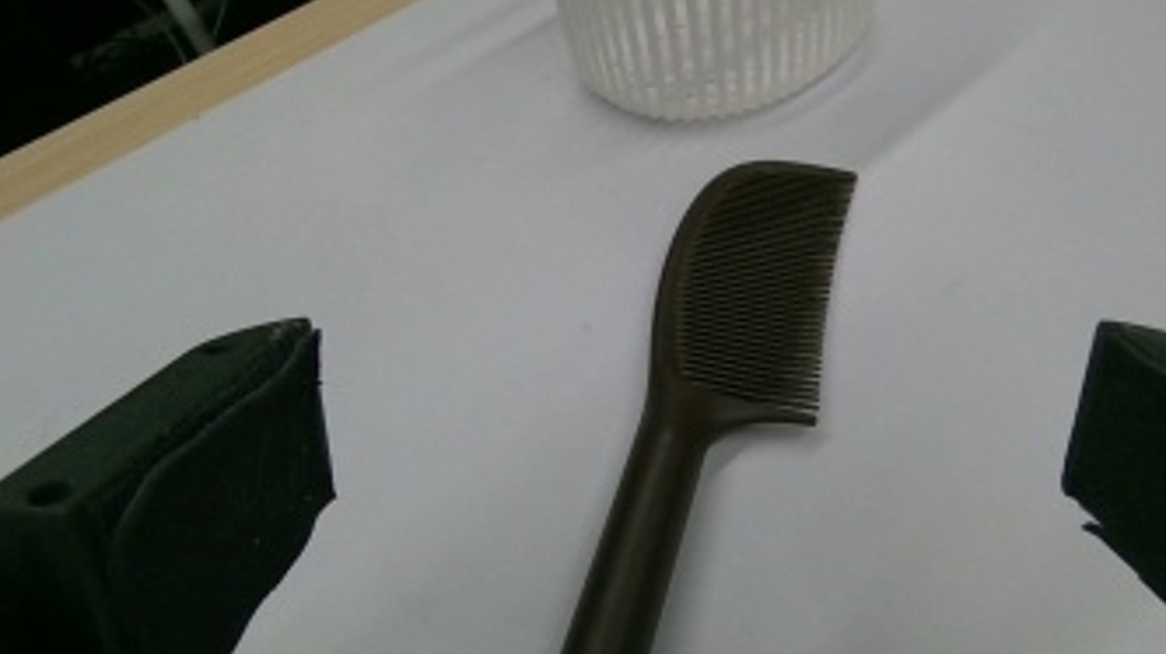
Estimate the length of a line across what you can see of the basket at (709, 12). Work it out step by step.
True size ≈ 11.7 cm
Edges: (561, 22), (870, 22)
Size in the image = 870 - 561 = 309 px
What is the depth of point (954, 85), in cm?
27.8
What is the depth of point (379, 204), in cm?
27.9
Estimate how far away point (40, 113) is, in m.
1.317
